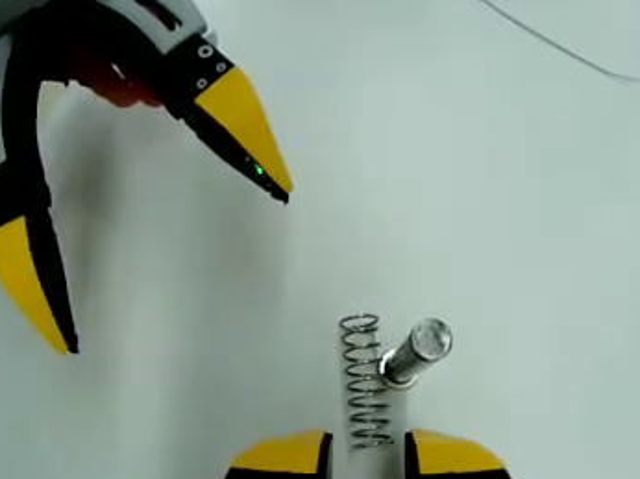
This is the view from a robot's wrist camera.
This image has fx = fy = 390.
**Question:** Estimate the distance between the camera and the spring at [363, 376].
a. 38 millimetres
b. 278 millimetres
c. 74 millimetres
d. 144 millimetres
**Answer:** d. 144 millimetres

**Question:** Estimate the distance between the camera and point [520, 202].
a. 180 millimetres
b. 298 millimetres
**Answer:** a. 180 millimetres

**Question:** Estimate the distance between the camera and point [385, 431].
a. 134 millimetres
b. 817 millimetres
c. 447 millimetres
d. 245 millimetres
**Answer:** a. 134 millimetres

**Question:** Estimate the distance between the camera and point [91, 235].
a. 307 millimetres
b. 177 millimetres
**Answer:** b. 177 millimetres

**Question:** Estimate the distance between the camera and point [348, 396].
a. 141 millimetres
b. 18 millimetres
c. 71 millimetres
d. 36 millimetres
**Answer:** a. 141 millimetres

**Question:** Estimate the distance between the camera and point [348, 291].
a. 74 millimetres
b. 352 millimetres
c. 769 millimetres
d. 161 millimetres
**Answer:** d. 161 millimetres

